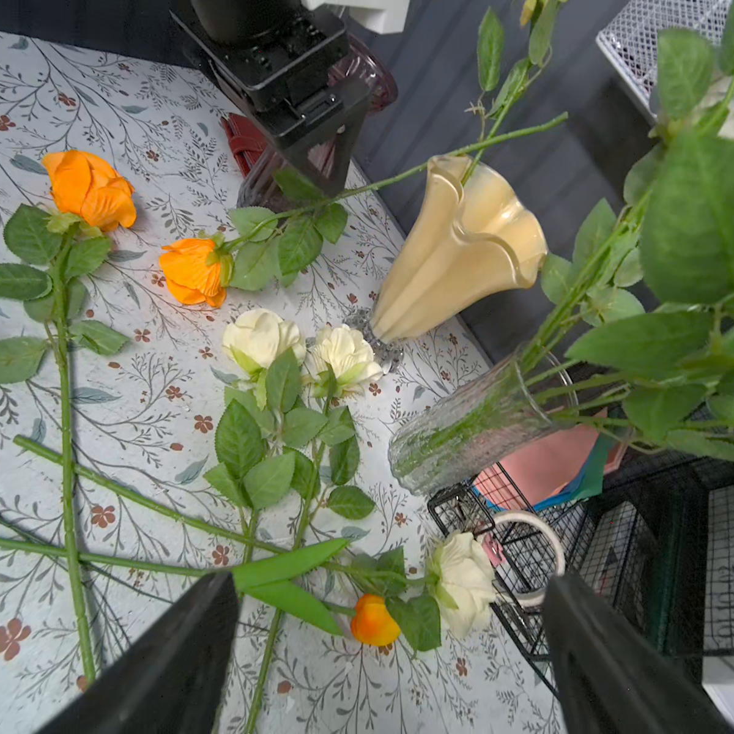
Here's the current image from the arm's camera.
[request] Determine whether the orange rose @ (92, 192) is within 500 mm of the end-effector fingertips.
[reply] yes
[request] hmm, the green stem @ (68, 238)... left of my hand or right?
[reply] left
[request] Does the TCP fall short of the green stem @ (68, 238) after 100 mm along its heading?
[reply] yes
